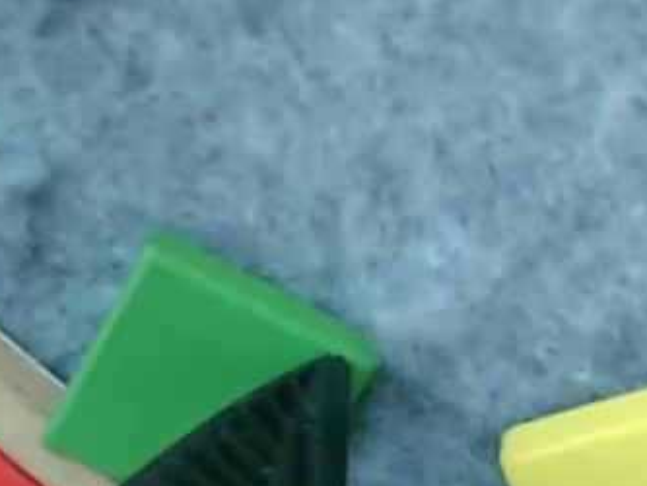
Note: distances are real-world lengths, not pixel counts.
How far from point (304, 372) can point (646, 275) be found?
0.149 ft

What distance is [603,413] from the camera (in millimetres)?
113

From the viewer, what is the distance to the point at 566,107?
105 millimetres

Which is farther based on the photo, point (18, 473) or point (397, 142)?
point (18, 473)

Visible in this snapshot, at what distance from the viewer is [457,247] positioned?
114 mm

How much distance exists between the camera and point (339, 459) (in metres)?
0.112

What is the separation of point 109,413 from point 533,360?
6.0 cm

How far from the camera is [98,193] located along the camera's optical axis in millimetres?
127

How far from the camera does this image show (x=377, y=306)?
0.120m

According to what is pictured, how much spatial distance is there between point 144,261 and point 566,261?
0.055 meters

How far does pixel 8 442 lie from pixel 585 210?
0.292ft

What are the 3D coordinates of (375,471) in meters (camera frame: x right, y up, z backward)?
(0.008, -0.034, -0.130)

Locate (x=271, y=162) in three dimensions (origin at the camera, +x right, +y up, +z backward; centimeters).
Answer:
(-0.7, 1.1, -11.8)

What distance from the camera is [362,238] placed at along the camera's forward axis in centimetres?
11.8

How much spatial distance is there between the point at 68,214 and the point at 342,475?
0.054 meters

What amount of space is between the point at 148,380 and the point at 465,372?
0.044 metres

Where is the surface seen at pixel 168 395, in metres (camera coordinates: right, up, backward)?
(-0.021, -0.021, -0.124)

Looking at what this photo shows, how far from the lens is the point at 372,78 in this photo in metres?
0.110

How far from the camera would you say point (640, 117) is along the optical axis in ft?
0.337

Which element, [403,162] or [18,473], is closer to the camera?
[403,162]
